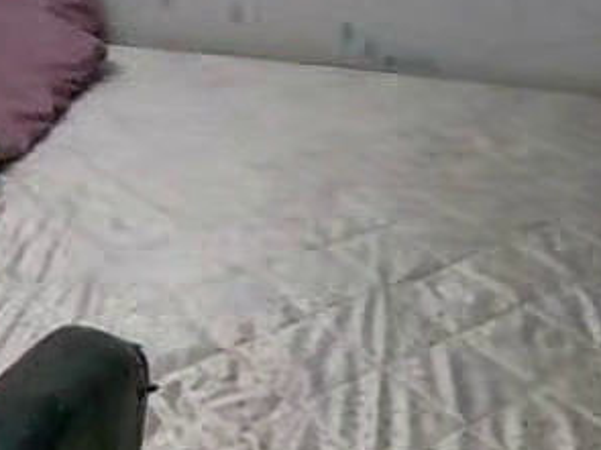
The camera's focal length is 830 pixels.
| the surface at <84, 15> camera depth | 1353 mm |
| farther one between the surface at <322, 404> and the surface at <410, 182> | the surface at <410, 182> |
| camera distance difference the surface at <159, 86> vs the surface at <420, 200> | 277 mm |
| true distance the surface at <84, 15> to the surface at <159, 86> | 183 mm |
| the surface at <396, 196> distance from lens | 1021 mm |
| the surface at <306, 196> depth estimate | 1006 mm |
